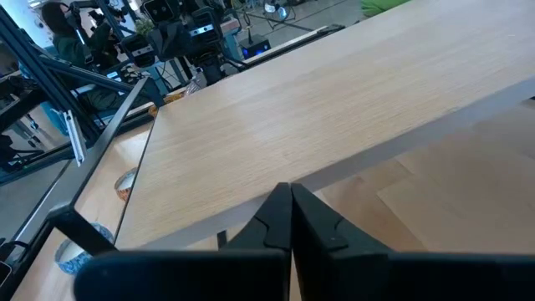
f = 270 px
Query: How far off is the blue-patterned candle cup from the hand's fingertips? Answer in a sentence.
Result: Distance is 13 inches.
